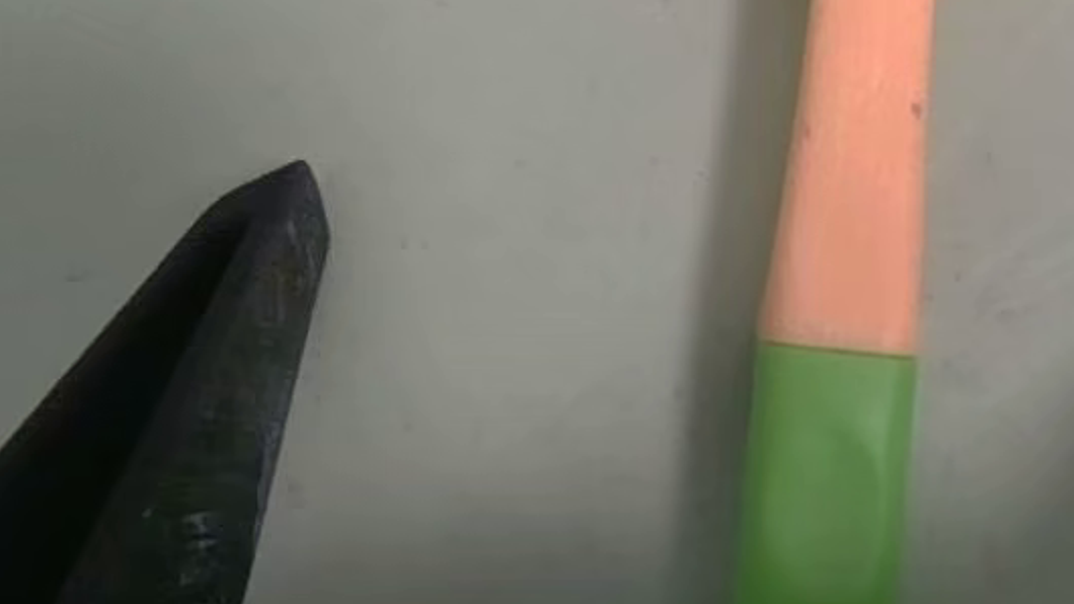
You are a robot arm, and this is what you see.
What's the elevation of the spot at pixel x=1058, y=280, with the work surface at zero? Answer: Its height is 0.0 inches.
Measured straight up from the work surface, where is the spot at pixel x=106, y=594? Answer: It's 1.9 inches up.
